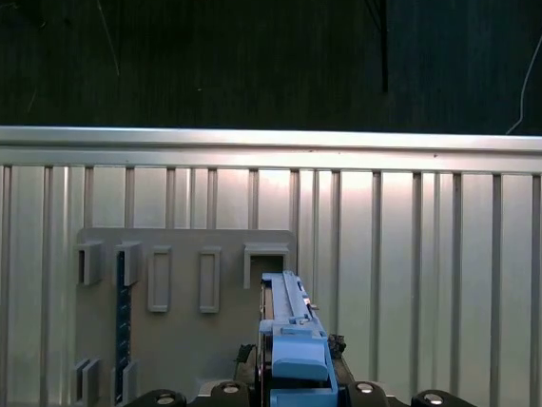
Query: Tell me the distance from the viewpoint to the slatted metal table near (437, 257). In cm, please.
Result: 36.4
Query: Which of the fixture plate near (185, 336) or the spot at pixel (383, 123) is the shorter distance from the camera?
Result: fixture plate near (185, 336)
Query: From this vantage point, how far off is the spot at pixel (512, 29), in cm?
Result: 120.6
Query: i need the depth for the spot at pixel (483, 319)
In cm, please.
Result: 36.4
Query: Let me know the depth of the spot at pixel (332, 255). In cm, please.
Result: 36.1
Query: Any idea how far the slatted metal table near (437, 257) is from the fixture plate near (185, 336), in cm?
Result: 25.2
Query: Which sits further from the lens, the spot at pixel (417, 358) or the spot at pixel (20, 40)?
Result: spot at pixel (20, 40)
